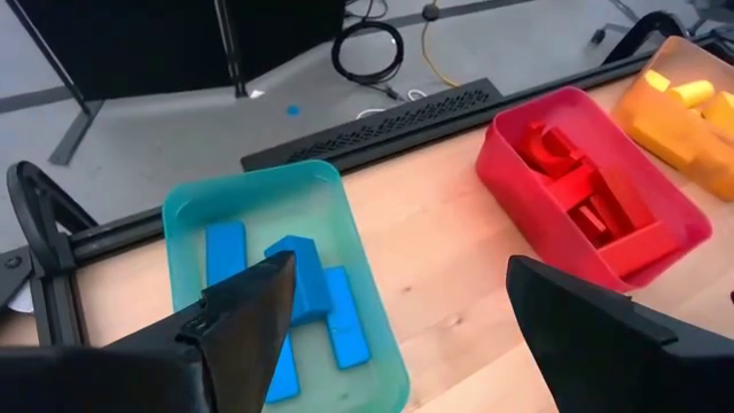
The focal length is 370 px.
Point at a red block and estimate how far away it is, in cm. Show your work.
Position in the image: (648, 244)
Edge pixels: (632, 233), (647, 264)
Span in pixels = √((647 - 632)² + (264 - 233)²) = 34 px
True span ≈ 2.8 cm
Depth = focal length × true span / span in pixels = 370 × 2.8 / 34 = 30.5 cm
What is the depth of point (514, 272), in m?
0.105
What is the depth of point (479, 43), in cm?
182.1
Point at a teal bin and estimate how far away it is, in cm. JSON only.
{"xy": [287, 200], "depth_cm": 32.4}
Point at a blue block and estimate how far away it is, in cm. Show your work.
Position in the image: (342, 319)
Edge pixels: (326, 269), (355, 364)
Span in pixels = √((355 - 326)² + (364 - 269)²) = 99 px
True span ≈ 7.5 cm
Depth = focal length × true span / span in pixels = 370 × 7.5 / 99 = 28.0 cm
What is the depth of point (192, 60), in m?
1.292
